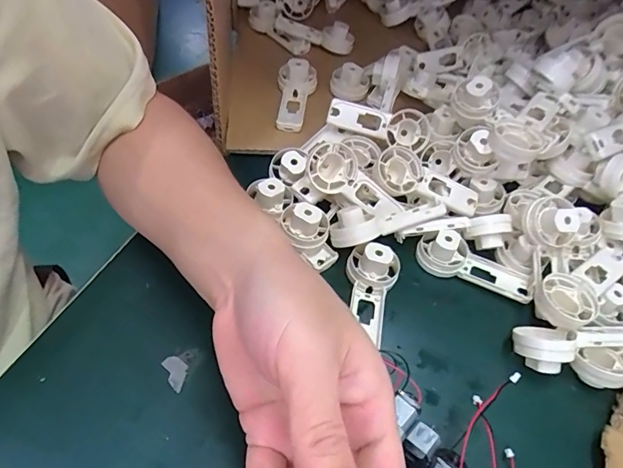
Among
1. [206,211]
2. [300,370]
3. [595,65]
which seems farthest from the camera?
[595,65]

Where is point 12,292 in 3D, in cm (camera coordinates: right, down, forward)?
(-22.9, 4.5, 33.7)

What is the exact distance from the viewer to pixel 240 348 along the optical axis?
21.1 cm

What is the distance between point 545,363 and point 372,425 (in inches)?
6.98

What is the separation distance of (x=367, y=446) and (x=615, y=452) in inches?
7.91

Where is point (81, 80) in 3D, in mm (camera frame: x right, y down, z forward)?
(-143, -95, 273)

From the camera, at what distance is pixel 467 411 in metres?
0.29

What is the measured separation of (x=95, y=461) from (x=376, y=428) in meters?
0.17

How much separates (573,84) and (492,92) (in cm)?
7.5

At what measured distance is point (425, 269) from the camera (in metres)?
0.35

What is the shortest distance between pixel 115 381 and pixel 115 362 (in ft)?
0.04

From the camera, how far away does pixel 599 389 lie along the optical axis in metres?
0.31

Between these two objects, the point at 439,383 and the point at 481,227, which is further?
the point at 481,227

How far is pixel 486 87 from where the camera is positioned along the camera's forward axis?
36.9cm

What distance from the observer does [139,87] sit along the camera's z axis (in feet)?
1.03

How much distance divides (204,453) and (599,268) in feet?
1.00

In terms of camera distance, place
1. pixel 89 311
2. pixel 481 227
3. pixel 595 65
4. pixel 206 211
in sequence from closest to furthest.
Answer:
pixel 206 211, pixel 89 311, pixel 481 227, pixel 595 65

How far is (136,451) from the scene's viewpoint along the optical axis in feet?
0.83

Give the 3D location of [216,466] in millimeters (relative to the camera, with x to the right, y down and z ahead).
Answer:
(-55, 134, 254)

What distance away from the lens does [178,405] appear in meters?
0.27

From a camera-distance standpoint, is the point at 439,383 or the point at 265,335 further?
the point at 439,383

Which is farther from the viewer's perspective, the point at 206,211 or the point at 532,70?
the point at 532,70

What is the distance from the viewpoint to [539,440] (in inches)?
11.25
